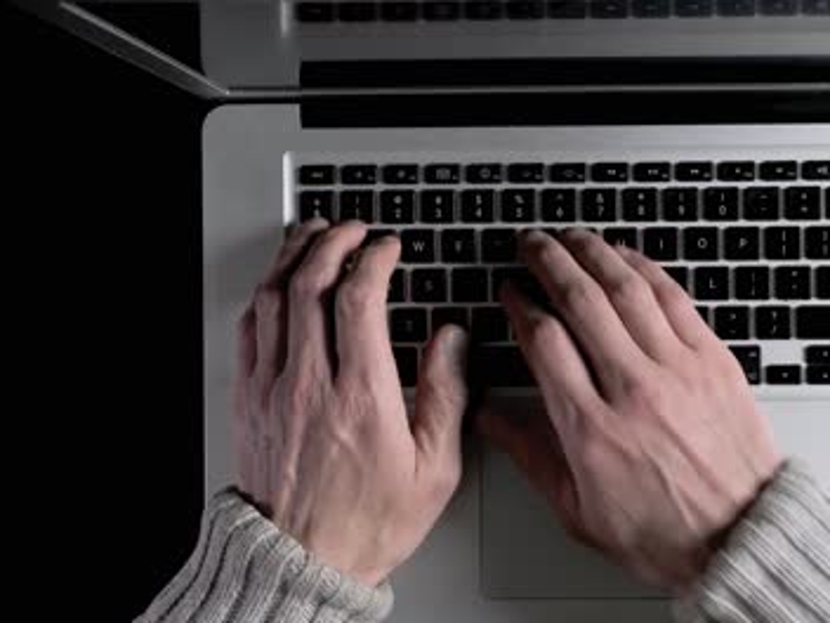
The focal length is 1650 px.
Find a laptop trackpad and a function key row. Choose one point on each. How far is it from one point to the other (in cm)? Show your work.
Laptop trackpad: pixel (538, 546), depth ≈ 78.2 cm
Function key row: pixel (593, 171), depth ≈ 77.4 cm
Gap in the image plane ≈ 17.9 cm
Depth gap = 78.2 - 77.4 = 0.8 cm
Straight-line distance = √(gap in the image plane² + depth gap²) = √(17.9² + 0.8²) = 17.9 cm
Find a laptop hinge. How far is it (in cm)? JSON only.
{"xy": [588, 109], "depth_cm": 79.9}
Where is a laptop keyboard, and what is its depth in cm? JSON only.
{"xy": [673, 213], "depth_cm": 77.1}
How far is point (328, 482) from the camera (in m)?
0.75
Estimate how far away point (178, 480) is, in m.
0.84
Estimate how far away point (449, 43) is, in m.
0.76
